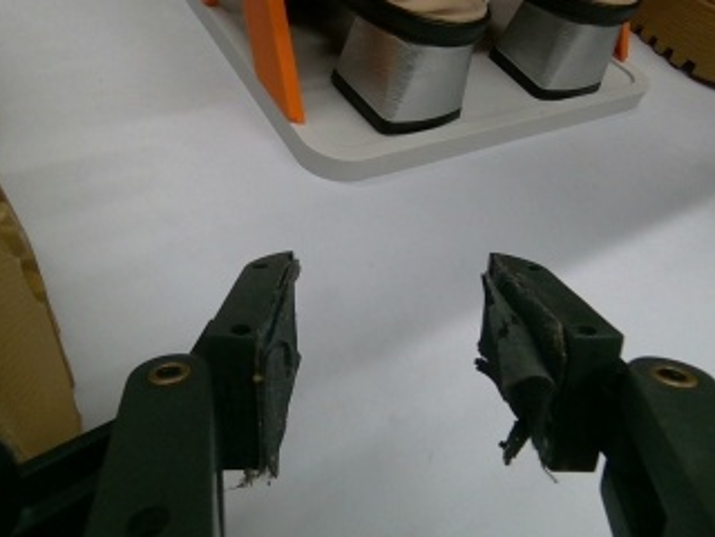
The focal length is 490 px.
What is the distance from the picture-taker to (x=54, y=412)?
0.103 m

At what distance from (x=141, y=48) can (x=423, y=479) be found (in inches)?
9.53

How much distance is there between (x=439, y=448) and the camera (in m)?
0.149

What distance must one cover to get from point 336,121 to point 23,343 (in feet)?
0.539

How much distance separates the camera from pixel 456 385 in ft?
0.537

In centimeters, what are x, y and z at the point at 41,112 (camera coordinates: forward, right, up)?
(20.5, -13.6, 6.7)

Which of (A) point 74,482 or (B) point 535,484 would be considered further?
(B) point 535,484

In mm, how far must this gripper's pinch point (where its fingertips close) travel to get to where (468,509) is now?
72

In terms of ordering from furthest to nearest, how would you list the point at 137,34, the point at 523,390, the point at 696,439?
the point at 137,34
the point at 523,390
the point at 696,439

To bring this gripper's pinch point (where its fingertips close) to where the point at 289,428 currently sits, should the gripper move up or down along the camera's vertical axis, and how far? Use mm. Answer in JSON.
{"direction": "down", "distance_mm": 40}

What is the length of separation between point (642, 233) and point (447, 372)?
0.133 meters

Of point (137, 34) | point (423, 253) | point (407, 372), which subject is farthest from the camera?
point (137, 34)

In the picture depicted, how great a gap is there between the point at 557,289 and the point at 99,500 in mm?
75

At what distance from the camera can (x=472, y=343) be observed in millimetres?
175

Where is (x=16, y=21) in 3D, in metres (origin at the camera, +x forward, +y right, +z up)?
(0.241, -0.172, 0.125)

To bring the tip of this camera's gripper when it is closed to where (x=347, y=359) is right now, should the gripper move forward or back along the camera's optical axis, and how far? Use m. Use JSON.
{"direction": "forward", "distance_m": 0.048}

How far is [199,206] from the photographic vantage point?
189 mm

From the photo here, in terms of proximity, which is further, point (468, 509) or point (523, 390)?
point (468, 509)

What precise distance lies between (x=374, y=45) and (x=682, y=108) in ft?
0.766

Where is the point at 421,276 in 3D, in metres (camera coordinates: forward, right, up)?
(0.189, 0.025, -0.003)

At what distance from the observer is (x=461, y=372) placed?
0.167 m

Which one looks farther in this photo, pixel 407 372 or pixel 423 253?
pixel 423 253

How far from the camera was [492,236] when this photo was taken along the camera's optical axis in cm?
21.1

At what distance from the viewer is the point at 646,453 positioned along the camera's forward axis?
0.203ft

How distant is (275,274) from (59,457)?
4.7 cm

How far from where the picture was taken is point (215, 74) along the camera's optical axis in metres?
0.244

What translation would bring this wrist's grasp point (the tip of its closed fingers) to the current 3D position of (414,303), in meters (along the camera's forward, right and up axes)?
(0.067, 0.013, -0.005)
